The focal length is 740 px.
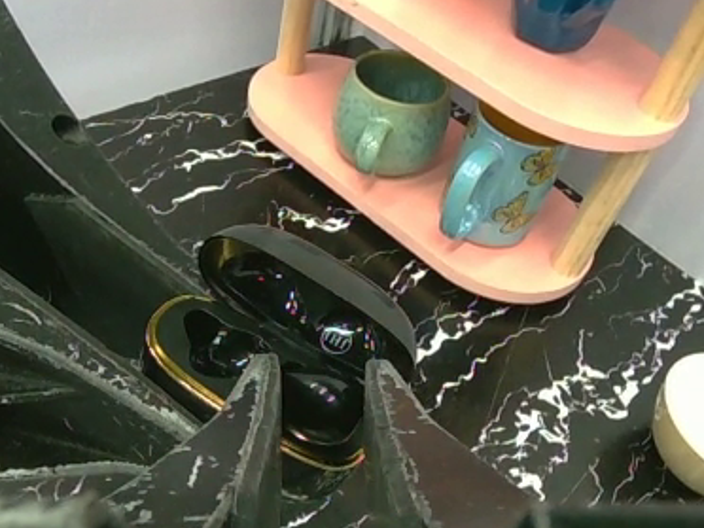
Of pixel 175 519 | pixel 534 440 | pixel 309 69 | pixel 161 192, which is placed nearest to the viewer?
pixel 175 519

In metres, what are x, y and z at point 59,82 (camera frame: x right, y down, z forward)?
(-0.291, -0.181, 0.731)

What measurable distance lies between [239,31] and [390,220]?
0.339m

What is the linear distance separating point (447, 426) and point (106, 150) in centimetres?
40.7

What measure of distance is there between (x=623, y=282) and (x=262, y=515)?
66.2 centimetres

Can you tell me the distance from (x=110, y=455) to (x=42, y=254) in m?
0.056

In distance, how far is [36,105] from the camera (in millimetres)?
174

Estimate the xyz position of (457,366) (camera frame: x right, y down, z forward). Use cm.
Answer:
(8.4, 8.2, 59.7)

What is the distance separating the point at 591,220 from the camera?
610 mm

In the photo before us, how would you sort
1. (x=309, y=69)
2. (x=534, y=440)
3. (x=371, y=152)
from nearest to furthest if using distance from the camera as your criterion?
(x=534, y=440), (x=371, y=152), (x=309, y=69)

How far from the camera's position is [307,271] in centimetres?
15.7

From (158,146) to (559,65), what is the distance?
376 millimetres

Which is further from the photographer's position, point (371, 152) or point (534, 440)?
point (371, 152)

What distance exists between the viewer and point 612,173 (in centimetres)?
57.7

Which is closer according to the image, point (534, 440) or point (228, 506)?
point (228, 506)

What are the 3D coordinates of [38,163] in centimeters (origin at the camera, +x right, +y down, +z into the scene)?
(-7.2, -2.3, 16.9)

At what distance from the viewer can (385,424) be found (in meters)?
0.109

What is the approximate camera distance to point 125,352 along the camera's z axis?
0.192 meters

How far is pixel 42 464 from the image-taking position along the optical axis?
0.174m

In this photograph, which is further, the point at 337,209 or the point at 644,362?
the point at 337,209

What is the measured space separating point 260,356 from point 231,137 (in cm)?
62.5

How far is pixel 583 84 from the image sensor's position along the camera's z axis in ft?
1.826

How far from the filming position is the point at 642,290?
0.704 m
